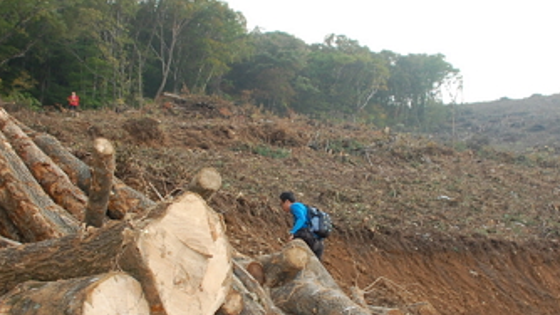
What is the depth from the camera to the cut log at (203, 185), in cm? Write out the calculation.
Opposite edges: (215, 168), (200, 195)
Real size parallel to the image plane ≈ 19.8 cm
Apparent size = √((215 − 200)² + (195 − 168)²) = 31 px
Focal length ≈ 540 px
Distance = focal length × real size ÷ apparent size = 540 × 19.8 ÷ 31 = 344.9 cm
